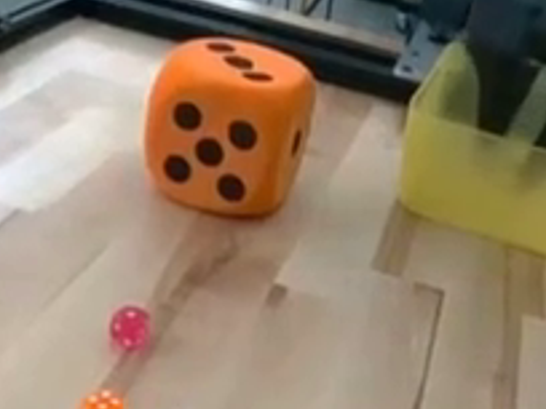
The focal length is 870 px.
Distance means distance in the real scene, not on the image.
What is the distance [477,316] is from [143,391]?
0.19 meters

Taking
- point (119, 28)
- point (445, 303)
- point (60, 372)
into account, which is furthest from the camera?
point (119, 28)

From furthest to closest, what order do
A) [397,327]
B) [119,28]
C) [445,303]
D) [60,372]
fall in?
[119,28]
[445,303]
[397,327]
[60,372]

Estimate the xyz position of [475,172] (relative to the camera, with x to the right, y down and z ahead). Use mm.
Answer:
(123, -19, 529)

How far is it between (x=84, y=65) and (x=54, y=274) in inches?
11.37

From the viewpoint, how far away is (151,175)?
513mm

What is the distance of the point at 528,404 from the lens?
398mm

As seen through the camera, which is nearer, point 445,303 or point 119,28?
point 445,303

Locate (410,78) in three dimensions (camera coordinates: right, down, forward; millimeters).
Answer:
(115, -103, 729)

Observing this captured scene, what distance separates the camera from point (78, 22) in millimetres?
764

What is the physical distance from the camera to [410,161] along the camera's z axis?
542 mm

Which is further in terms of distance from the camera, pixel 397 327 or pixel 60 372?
pixel 397 327

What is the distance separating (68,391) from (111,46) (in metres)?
0.43

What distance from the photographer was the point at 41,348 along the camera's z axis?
0.38 meters

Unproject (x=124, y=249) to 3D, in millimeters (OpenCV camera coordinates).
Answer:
(-78, 25, 459)

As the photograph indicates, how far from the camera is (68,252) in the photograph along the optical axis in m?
0.45

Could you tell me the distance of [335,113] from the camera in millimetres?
687

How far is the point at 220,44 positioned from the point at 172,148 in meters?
0.07

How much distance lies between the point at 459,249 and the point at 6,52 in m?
0.38

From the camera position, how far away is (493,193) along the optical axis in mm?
531

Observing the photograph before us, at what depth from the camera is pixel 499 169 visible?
52.2 centimetres

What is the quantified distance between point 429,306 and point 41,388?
0.690 ft
